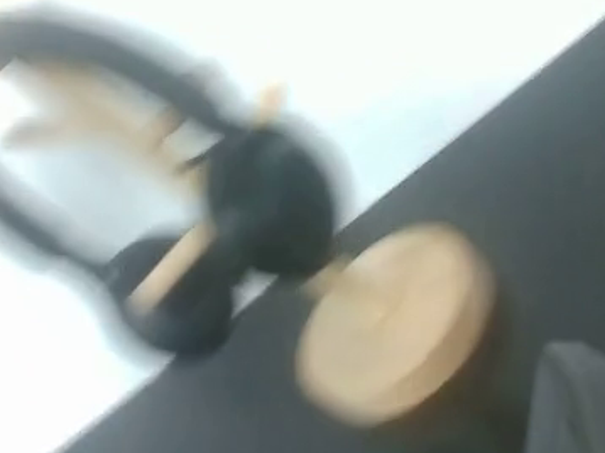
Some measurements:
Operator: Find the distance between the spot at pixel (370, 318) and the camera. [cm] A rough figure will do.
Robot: The depth is 57 cm.
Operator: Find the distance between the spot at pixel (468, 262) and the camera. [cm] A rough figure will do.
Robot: The depth is 55 cm.
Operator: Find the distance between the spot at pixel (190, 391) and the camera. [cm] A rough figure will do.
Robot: The depth is 69 cm.
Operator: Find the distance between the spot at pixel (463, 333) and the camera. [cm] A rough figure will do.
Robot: The depth is 52 cm.
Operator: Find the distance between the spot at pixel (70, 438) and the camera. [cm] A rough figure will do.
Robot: The depth is 79 cm.
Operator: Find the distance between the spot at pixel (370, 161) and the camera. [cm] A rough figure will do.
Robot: The depth is 70 cm.
